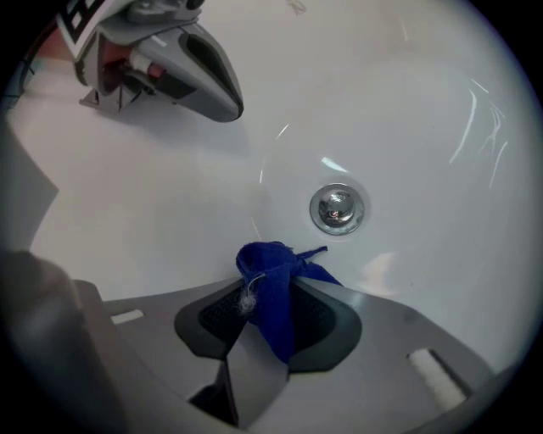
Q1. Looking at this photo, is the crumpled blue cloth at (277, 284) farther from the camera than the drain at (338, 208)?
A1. No.

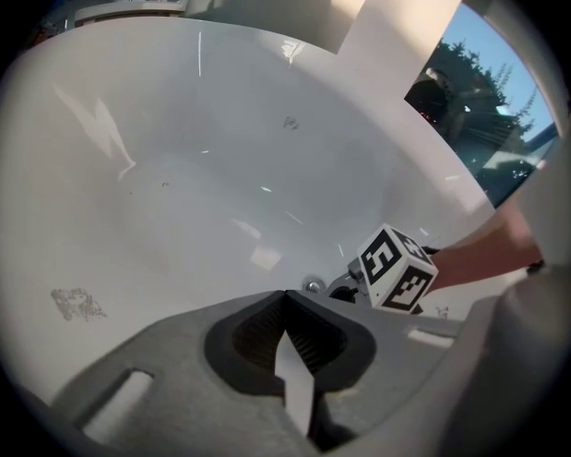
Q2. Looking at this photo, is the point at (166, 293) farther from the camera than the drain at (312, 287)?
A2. No.

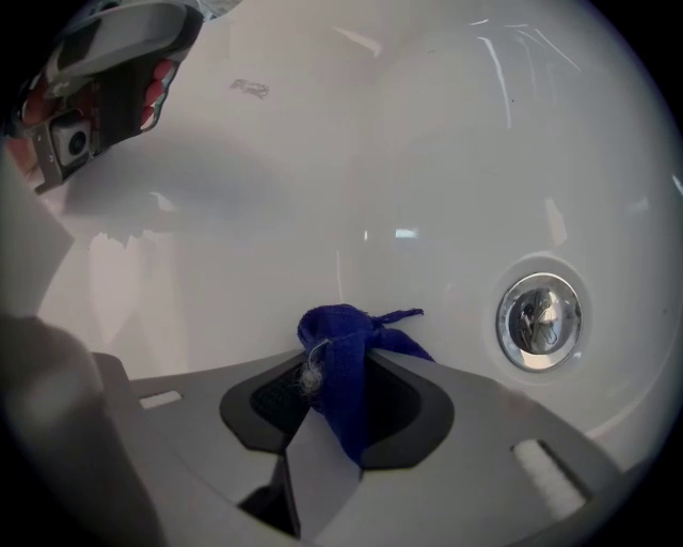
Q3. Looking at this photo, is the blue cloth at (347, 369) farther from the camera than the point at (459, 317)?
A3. No.

